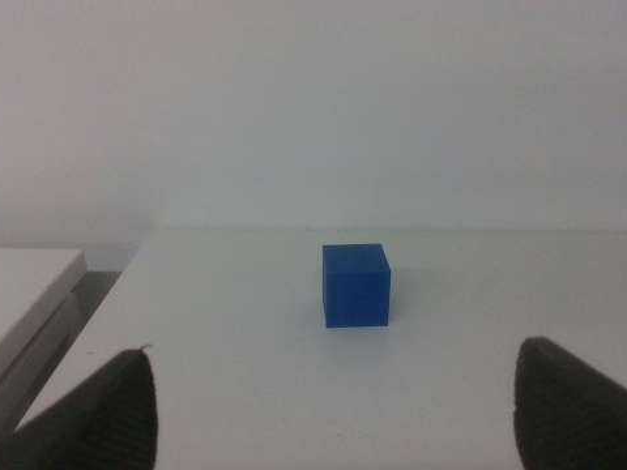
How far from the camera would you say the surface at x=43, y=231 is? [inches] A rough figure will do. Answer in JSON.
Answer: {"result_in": 25}
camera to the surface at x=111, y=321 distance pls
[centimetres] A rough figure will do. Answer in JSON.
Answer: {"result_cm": 48}
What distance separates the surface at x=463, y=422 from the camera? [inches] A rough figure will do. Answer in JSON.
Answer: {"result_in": 15}
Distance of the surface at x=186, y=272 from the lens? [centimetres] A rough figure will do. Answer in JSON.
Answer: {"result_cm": 55}
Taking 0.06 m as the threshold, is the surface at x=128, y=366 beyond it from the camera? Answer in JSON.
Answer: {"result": true}
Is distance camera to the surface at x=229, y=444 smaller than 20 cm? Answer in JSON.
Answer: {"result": false}
